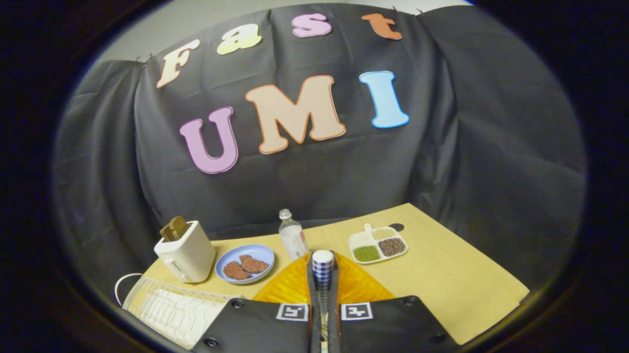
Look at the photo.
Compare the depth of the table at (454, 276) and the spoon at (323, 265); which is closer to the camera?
The spoon
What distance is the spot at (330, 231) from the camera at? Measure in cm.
Approximately 63.2 centimeters
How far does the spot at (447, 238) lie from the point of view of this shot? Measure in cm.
Approximately 41.9 centimeters
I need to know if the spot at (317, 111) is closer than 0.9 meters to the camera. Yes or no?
Yes
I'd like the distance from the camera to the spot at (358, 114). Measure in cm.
Approximately 72.3 centimeters
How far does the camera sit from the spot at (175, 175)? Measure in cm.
Approximately 74.2 centimeters
